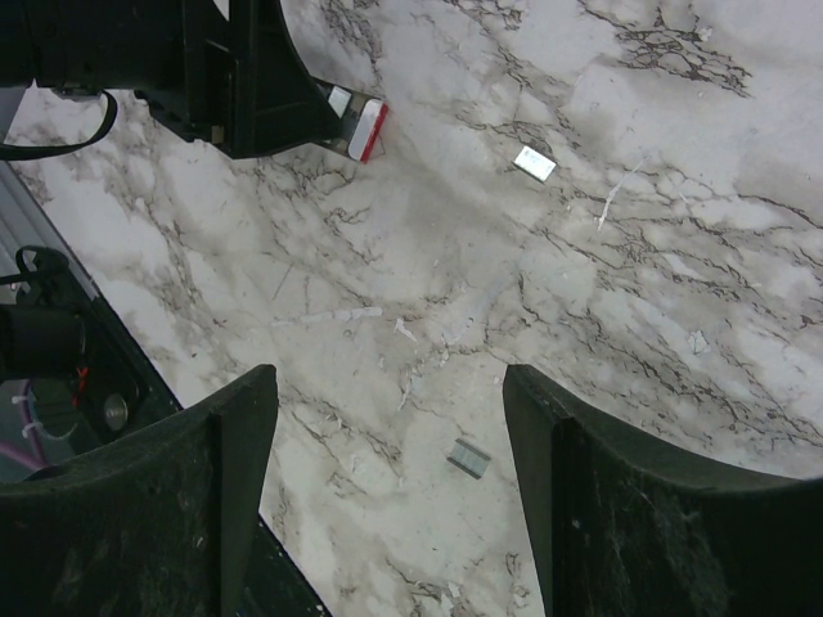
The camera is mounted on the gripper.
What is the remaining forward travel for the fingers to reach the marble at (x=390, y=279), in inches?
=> around 5.3 inches
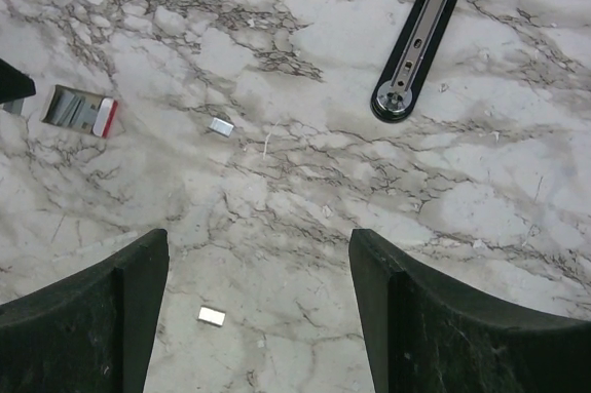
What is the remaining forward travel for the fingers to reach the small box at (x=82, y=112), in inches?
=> around 8.9 inches
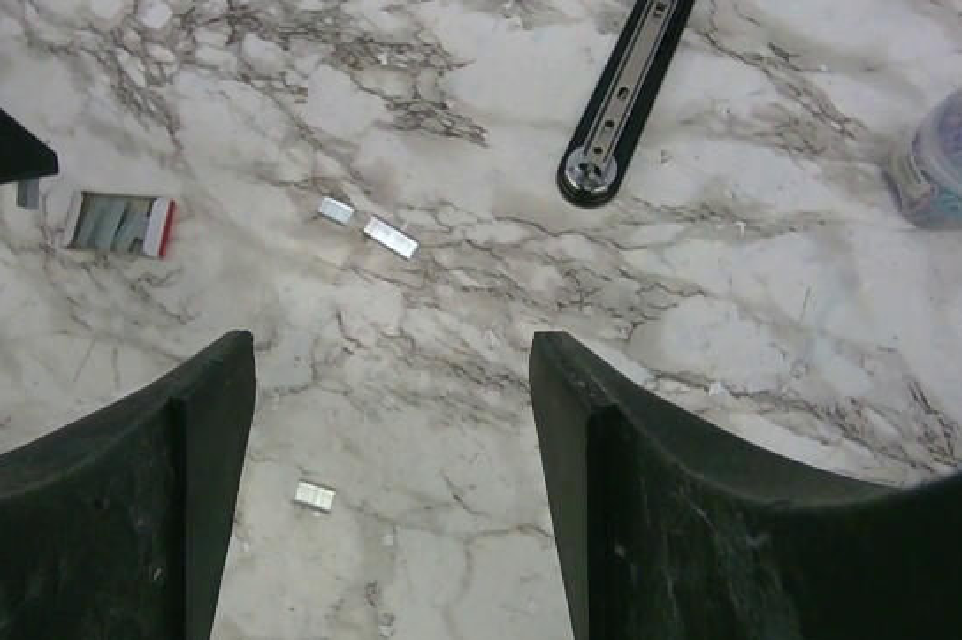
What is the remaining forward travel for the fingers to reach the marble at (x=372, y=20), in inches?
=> around 13.0 inches
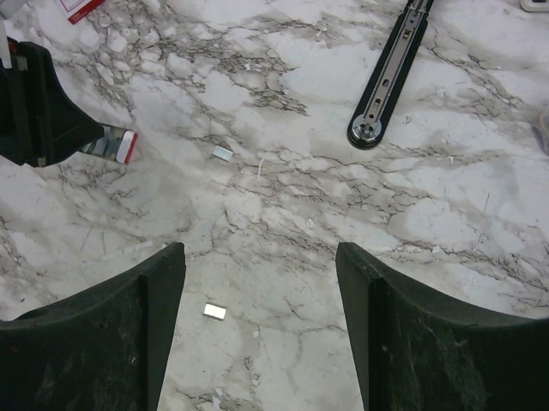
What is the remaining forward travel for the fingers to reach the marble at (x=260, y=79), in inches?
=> around 10.6 inches
